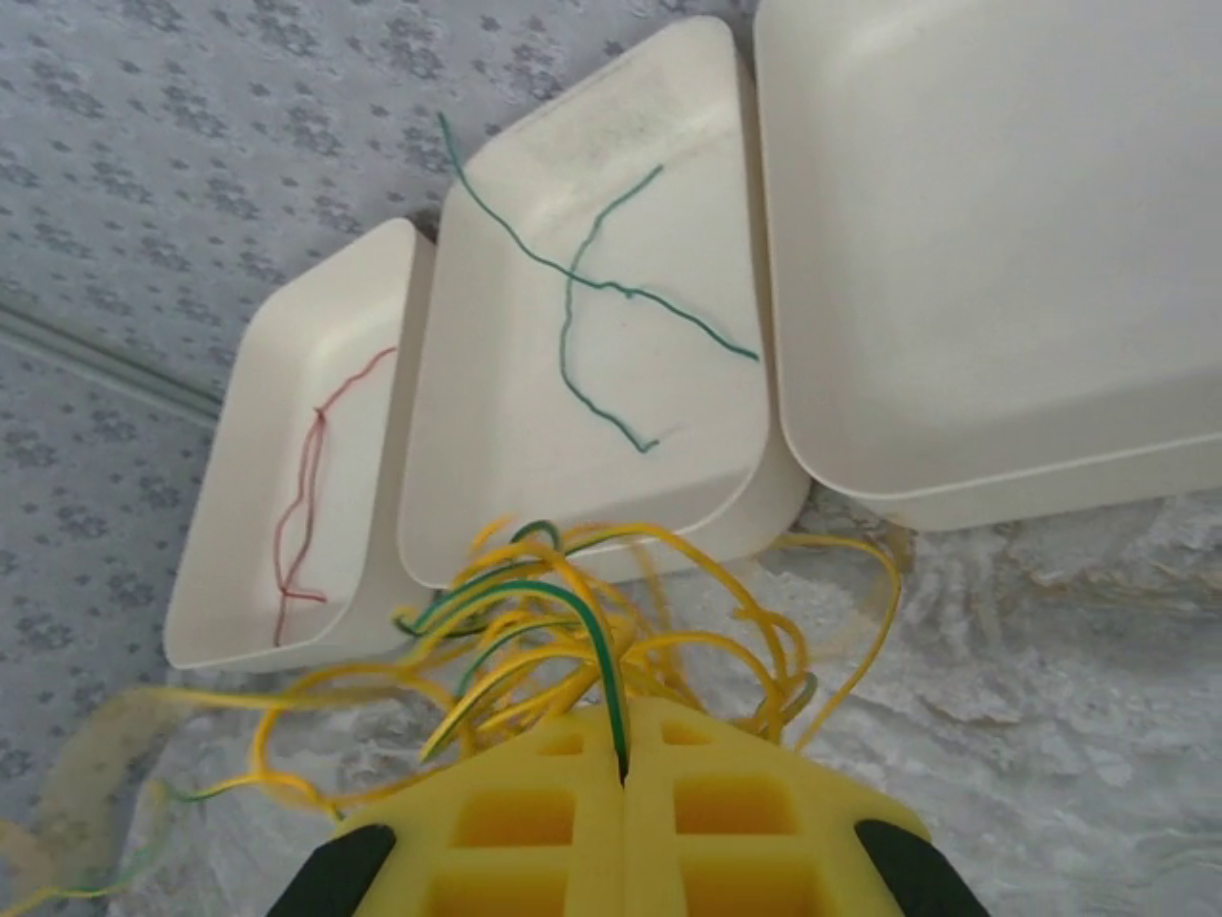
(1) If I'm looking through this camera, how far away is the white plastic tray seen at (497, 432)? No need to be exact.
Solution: 55 cm
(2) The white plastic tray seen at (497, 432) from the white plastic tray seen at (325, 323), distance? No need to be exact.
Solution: 31 cm
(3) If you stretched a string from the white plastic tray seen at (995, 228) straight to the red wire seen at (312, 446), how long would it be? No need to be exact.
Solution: 60 cm
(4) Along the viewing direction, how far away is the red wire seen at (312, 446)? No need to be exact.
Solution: 72 cm
